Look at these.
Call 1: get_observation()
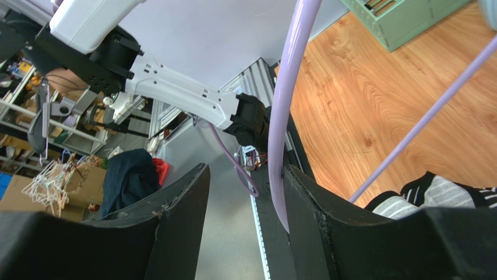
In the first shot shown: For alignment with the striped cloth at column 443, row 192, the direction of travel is right.
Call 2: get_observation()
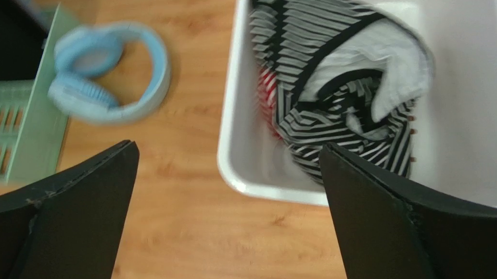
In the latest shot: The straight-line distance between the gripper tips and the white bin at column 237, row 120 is 20.0 cm.
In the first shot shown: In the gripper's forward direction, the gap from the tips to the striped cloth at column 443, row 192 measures 6.5 cm.
